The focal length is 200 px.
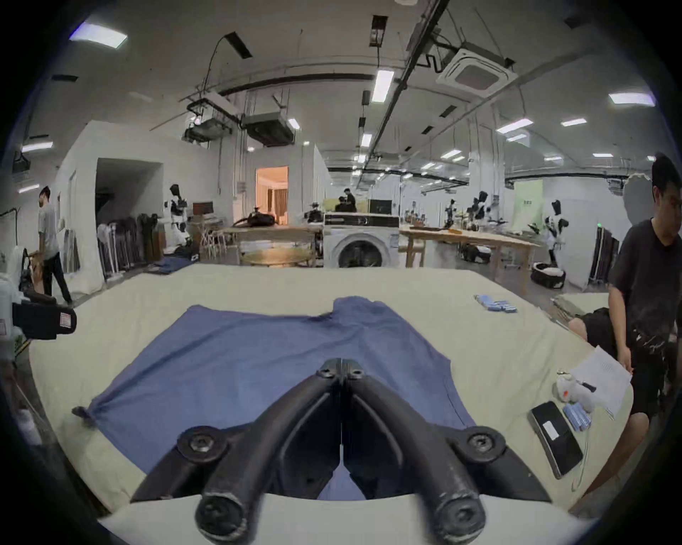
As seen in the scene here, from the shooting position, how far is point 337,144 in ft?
24.761

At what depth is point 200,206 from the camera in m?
4.336

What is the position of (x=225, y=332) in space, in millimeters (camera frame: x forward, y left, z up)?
(421, 278, -145)

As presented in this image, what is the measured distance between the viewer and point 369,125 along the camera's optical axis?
7009 millimetres

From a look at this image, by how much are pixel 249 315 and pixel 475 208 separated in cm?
472.7

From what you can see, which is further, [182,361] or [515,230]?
[515,230]

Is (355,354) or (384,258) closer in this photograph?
(355,354)

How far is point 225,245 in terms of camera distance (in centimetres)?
406.0

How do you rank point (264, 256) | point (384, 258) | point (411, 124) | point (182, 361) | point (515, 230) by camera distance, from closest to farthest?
1. point (182, 361)
2. point (384, 258)
3. point (264, 256)
4. point (515, 230)
5. point (411, 124)

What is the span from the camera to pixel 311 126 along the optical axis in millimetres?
7037

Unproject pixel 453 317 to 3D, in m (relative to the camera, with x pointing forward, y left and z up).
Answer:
(0.545, -0.344, -0.137)

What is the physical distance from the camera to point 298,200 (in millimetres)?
6089

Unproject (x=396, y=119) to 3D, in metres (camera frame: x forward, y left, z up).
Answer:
(6.773, -2.387, 6.531)

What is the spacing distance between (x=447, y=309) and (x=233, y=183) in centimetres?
649.6

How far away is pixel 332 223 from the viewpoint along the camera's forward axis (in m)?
1.483

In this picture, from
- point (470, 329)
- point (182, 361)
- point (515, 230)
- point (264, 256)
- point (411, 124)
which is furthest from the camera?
point (411, 124)

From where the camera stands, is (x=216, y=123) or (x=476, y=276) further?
(x=216, y=123)

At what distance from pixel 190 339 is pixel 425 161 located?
360.61 inches

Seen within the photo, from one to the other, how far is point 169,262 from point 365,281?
1.117 metres

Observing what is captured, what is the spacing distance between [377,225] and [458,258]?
383.4cm

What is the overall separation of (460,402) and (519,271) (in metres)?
4.793

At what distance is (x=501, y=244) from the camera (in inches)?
58.98

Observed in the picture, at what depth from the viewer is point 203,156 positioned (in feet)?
14.561
